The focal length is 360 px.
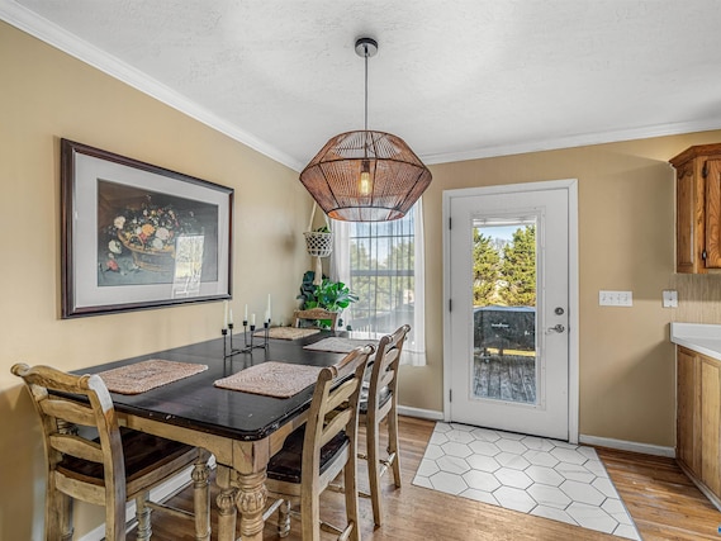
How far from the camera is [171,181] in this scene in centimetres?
226

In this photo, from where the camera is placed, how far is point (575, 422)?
2.93 meters

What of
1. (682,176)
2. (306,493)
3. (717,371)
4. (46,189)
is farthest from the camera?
(682,176)

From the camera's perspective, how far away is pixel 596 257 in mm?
2893

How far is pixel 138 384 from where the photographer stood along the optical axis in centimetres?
156

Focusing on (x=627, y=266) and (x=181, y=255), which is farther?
(x=627, y=266)

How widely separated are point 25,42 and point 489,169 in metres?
3.07

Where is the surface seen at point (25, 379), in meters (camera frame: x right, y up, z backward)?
(-1.23, -0.40, -1.35)

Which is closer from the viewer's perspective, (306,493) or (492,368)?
(306,493)

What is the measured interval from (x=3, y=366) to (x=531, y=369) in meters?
3.37

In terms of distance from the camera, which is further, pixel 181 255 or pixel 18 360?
pixel 181 255

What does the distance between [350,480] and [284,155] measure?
2.71m

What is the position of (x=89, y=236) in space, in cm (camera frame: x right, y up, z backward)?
(-135, 17, -183)

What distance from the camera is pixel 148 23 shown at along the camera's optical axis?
1.65 m

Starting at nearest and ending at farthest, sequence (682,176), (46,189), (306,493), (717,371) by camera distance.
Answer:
(306,493), (46,189), (717,371), (682,176)

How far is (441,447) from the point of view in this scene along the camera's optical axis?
285 centimetres

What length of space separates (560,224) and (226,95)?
2.69 m

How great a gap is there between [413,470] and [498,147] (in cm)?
267

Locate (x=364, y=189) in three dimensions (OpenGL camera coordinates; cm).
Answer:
(2, 37, -168)

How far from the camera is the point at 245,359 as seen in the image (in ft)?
6.68

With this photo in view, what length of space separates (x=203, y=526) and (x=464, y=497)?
148 centimetres

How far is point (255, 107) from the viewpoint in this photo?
2.46 m

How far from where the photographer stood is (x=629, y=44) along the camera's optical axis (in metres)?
1.76
